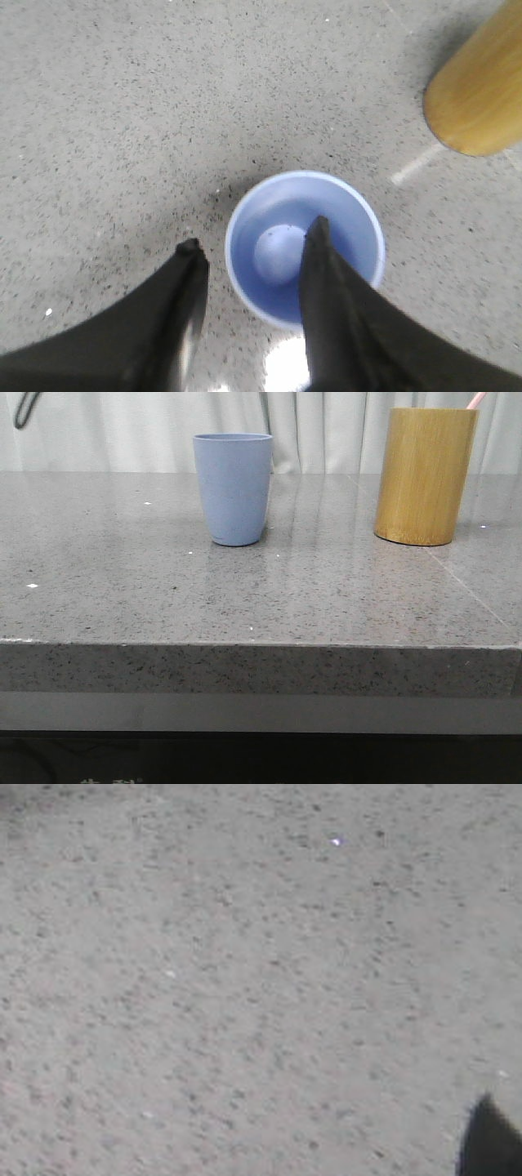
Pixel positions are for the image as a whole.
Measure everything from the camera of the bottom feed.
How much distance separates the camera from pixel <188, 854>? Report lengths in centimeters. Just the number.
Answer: 35.7
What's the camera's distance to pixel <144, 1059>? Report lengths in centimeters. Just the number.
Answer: 31.0
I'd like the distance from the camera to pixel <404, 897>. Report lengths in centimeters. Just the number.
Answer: 35.0
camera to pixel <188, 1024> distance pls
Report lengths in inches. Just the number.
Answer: 12.5
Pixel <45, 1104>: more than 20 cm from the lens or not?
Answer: yes
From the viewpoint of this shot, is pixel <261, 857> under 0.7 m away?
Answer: yes
